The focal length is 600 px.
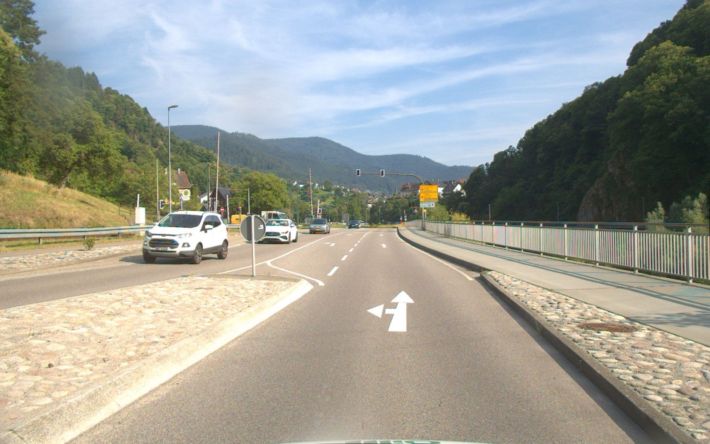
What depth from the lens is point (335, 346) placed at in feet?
23.3

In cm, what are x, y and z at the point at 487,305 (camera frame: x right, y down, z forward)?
(231, 152, 1091)

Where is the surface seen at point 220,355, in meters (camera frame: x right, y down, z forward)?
(-1.52, 1.43, 6.51)

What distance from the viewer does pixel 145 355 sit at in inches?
226

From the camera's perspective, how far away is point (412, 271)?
17532 millimetres

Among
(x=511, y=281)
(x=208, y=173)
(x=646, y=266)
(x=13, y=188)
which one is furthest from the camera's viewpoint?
(x=208, y=173)

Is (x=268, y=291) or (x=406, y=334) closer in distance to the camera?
(x=406, y=334)

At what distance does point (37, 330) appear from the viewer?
655cm

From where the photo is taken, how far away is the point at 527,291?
11.6 metres

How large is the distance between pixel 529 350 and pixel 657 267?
328 inches

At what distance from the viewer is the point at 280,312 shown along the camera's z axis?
954 centimetres

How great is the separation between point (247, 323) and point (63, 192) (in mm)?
47944

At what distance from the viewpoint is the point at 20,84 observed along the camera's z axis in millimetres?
44234

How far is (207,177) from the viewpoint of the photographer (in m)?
68.5

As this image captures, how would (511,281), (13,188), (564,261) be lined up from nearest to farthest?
1. (511,281)
2. (564,261)
3. (13,188)

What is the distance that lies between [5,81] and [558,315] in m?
48.1

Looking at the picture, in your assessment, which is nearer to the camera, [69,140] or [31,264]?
[31,264]

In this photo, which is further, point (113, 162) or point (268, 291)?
point (113, 162)

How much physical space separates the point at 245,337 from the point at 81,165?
58.9 metres

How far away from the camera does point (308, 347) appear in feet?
23.6

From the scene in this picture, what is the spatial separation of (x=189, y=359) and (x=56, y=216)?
42.2 metres

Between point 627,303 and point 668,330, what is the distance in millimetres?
2296

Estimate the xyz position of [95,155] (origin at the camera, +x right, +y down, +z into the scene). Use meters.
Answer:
(-24.55, -5.58, 55.25)
